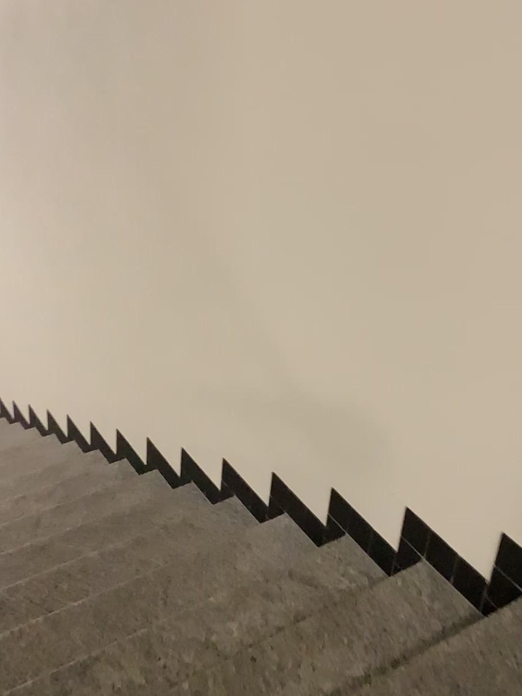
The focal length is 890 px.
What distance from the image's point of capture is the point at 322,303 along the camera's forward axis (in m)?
2.44

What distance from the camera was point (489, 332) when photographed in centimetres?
191

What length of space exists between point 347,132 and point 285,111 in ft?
0.89

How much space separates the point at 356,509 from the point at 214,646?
0.60 meters

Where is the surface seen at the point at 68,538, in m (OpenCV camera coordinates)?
(-0.66, 0.65, 3.11)

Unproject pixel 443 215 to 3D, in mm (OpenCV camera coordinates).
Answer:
(406, -292, 1942)

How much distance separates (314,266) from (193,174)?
0.66m

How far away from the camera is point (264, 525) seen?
2.89 m

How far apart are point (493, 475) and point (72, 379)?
2.76 m

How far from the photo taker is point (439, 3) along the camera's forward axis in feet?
5.89

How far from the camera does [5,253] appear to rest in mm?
4796

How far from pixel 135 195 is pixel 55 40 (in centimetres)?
80

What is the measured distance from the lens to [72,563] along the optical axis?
287 cm

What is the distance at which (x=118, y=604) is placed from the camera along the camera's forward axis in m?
2.49

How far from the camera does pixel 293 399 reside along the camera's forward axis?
269 centimetres

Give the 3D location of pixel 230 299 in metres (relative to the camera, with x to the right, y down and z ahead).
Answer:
(-0.10, -0.16, 2.86)

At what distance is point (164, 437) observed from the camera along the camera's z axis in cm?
359

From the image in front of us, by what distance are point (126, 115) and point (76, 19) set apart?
484 millimetres
